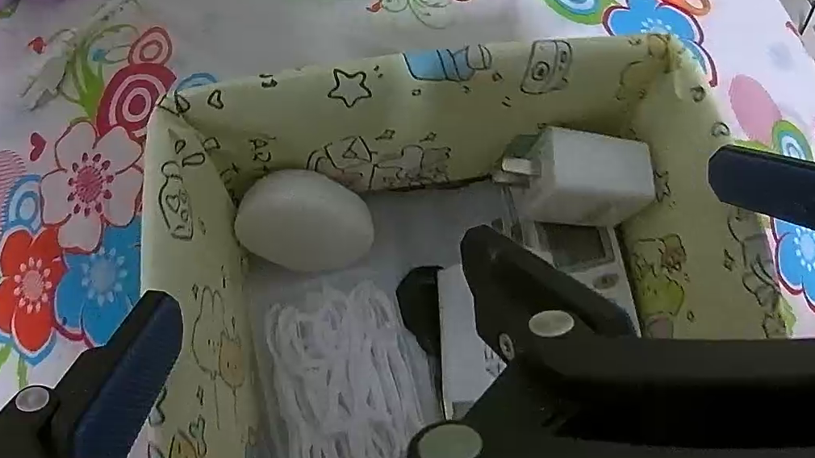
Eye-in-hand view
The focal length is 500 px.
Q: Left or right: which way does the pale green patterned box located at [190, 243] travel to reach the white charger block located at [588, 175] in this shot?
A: Right.
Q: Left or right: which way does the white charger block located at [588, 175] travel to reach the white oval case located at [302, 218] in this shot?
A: Left.
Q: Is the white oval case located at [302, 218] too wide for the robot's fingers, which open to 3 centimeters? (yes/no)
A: Yes.
